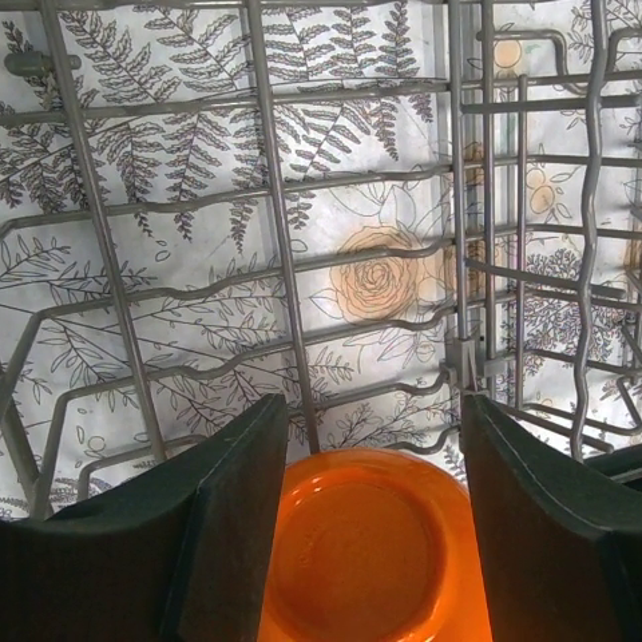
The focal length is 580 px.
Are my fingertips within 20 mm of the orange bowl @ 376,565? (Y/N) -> N.
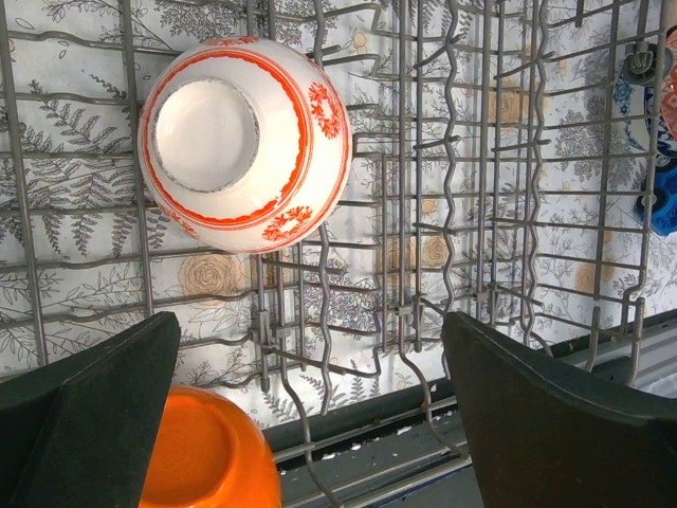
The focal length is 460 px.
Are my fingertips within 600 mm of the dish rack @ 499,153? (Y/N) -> Y.
